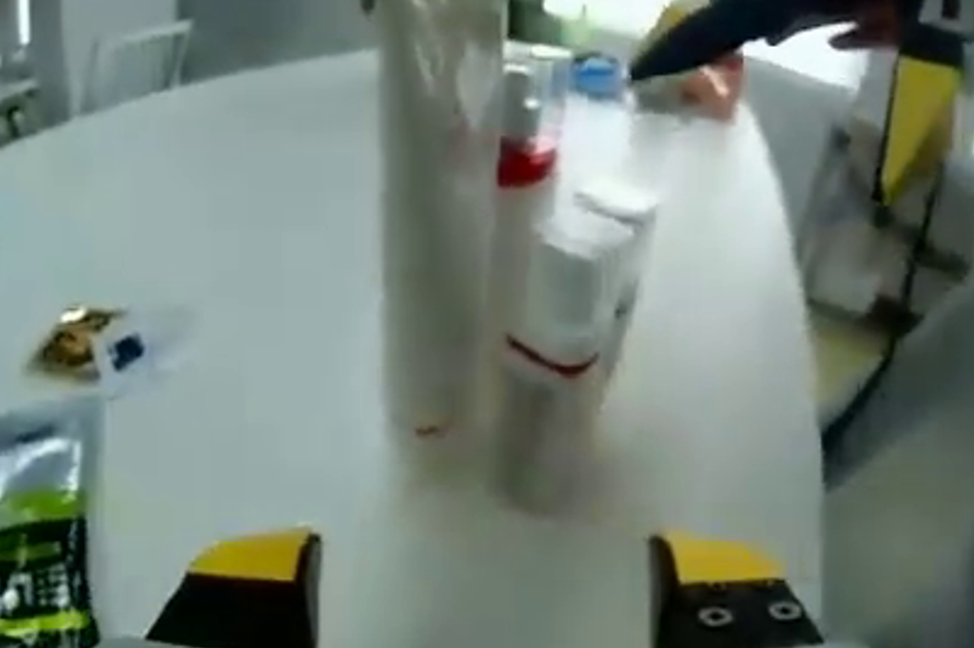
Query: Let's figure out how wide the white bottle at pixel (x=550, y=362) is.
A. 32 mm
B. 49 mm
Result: A
